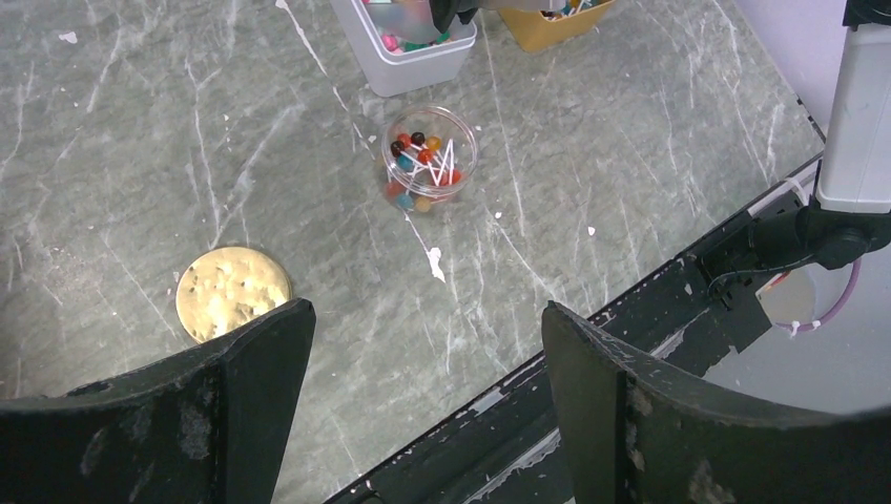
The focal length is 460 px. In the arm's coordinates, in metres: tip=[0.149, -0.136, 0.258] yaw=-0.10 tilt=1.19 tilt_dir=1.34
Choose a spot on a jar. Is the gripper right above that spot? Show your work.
Jar: at (428, 165)
Spot straight below the gripper: (345, 354)
Error right in the picture: about 0.061 m
Error up in the picture: about 0.173 m
Picture right, in the arm's axes = (cos(yaw), sin(yaw)) = (cos(-0.10), sin(-0.10)) = (0.995, -0.100)
Picture up, in the arm's axes = (-sin(yaw), cos(yaw)) = (0.100, 0.995)
Move = error right * picture right + error up * picture up = 0.061 * (0.995, -0.100) + 0.173 * (0.100, 0.995) = (0.078, 0.166) m
Goal = tip + move = (0.149, -0.136) + (0.078, 0.166) = (0.227, 0.030) m
Length of the move = sqrt(0.078^2 + 0.166^2) = 0.183 m
Lined up (within 0.02 m)? 0.183 >= 0.02, so no
